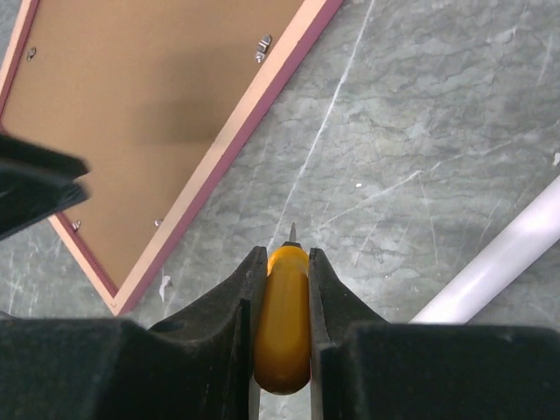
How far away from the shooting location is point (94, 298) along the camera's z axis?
485 millimetres

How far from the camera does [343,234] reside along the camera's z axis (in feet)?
0.990

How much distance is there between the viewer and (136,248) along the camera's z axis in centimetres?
42.9

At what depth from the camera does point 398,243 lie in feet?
0.916

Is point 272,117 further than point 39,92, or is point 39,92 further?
point 39,92

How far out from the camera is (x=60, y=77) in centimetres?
45.8

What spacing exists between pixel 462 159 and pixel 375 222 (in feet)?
0.251

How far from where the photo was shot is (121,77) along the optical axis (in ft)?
1.320

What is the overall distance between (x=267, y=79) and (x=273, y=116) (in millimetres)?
31

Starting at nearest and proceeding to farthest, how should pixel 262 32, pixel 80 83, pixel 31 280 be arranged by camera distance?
pixel 262 32, pixel 80 83, pixel 31 280

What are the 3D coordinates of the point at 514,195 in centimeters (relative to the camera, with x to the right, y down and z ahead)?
(15.3, -0.9, 23.6)

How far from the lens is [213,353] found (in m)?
0.058

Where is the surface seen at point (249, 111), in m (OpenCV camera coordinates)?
(-0.025, -0.082, 0.318)

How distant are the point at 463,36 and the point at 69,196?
28.0 cm

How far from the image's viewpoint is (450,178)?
0.255 metres

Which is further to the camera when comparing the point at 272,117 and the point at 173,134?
the point at 173,134

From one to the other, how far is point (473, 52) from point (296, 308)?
22.1cm
